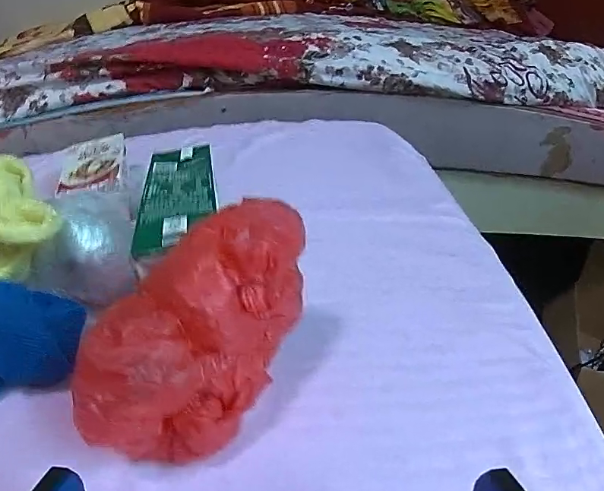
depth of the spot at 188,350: 0.137 m
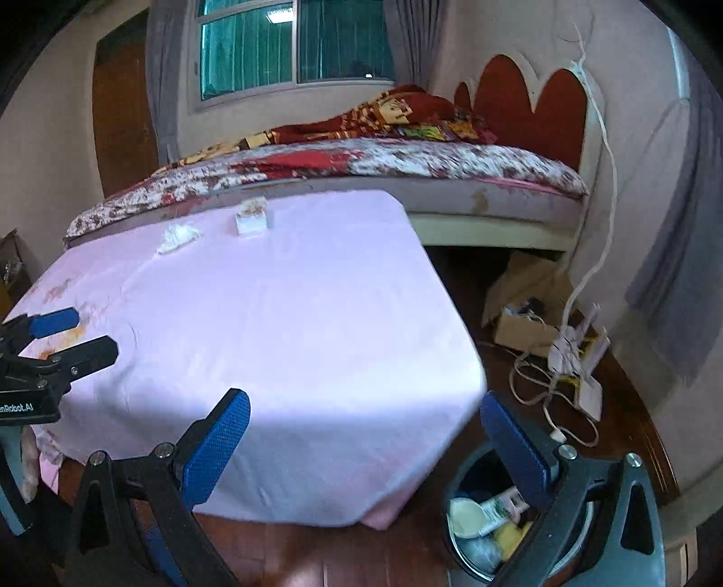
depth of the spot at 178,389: 0.191 m
